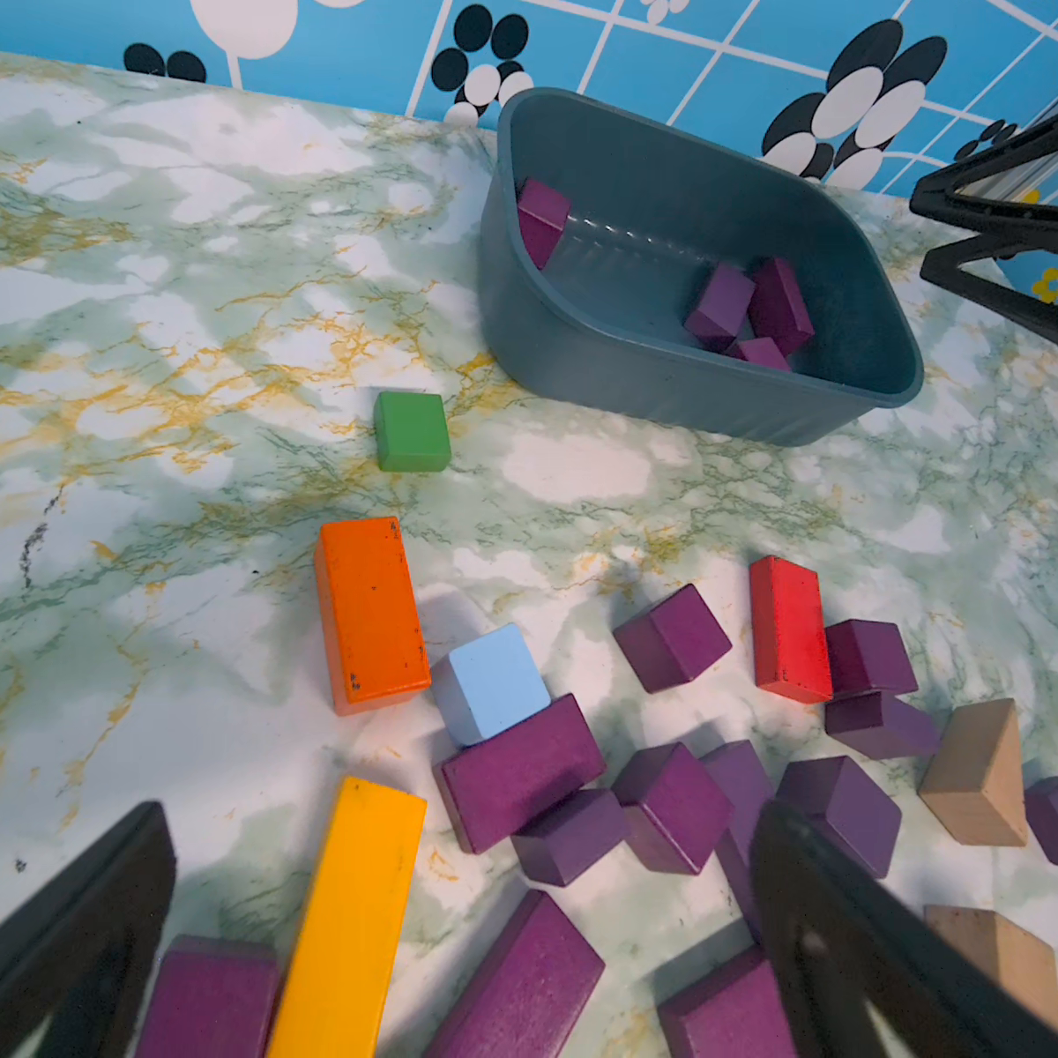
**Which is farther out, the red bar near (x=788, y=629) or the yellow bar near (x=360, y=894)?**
The red bar

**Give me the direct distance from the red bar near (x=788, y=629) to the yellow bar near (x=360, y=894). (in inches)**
Roughly 9 in

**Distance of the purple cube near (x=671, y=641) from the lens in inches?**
Roughly 9 in

